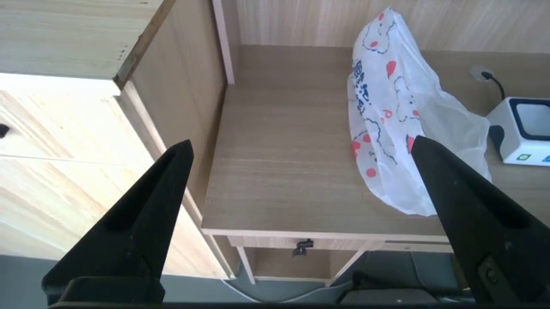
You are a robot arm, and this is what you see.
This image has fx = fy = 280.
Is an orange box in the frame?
nope
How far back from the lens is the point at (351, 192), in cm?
roughly 49.2 centimeters
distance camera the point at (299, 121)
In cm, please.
roughly 58.0 centimeters
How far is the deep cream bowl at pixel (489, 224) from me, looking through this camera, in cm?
I don't see the deep cream bowl anywhere in the frame.
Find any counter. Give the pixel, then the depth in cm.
(275, 154), 53.4 centimeters
